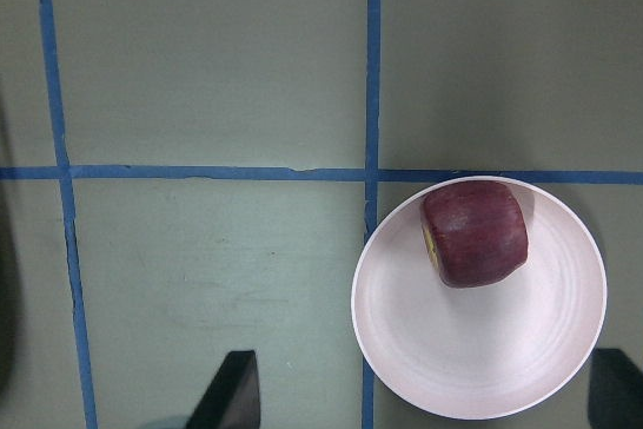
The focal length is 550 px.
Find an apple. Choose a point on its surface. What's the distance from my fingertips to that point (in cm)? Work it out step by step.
Where the fingertips would meet: pixel (422, 364), depth ≈ 15.9 cm
Apple: pixel (471, 219), depth ≈ 36.1 cm
Forward = object depth - fingertip depth = 36.1 - 15.9 = 20.2 cm
Right of the fingertips ≈ 4.7 cm
Down from the fingertips ≈ -4.5 cm
Total distance = sqrt(forward^2 + right^2 + down^2) = sqrt(20.2^2 + 4.7^2 + (-4.5)^2) = 21.2 cm
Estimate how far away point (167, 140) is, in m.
0.423
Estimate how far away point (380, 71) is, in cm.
41.2
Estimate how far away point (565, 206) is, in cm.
40.6
